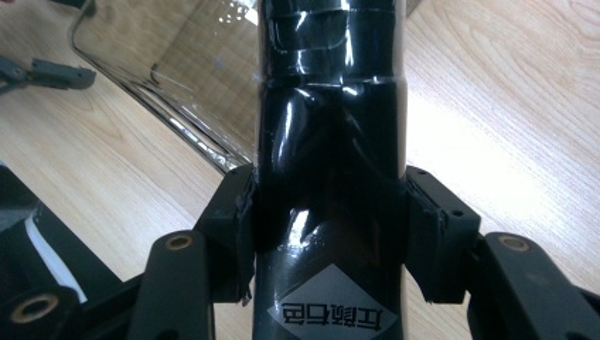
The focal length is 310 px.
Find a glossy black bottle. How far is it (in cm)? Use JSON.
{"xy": [330, 230], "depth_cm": 7.4}
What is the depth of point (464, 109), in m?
0.218
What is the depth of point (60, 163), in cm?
28.2
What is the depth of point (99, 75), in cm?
27.5
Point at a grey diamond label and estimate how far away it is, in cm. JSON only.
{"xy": [327, 310], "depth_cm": 7.7}
